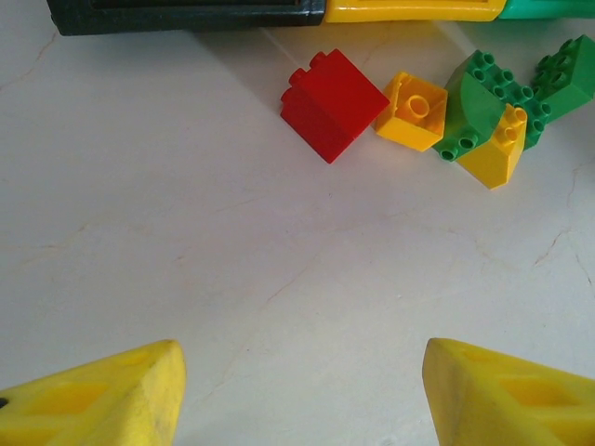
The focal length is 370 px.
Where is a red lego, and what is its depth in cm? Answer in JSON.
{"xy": [334, 103], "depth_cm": 17.1}
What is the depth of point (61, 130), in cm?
16.3
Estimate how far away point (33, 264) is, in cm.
14.8
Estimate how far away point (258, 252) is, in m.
0.176
